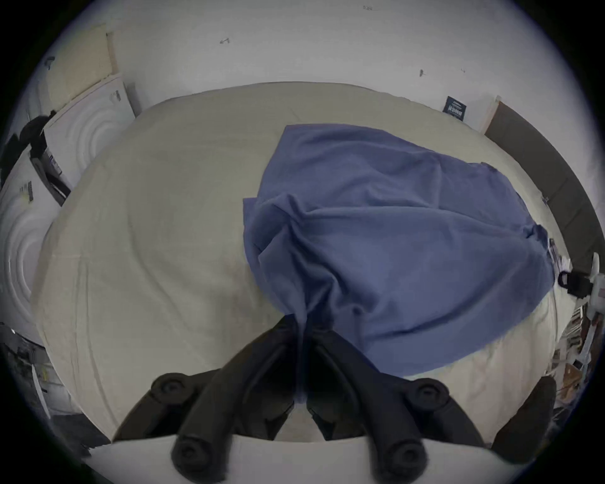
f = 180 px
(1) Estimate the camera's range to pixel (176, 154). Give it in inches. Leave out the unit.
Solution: 8.7
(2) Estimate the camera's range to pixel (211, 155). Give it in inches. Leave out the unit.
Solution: 8.3
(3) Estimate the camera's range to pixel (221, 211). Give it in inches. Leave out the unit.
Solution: 6.3
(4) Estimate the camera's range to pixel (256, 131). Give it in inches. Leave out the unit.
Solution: 9.8
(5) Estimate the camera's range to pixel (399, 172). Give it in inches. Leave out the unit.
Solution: 7.8
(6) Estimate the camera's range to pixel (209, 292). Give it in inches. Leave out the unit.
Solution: 4.9
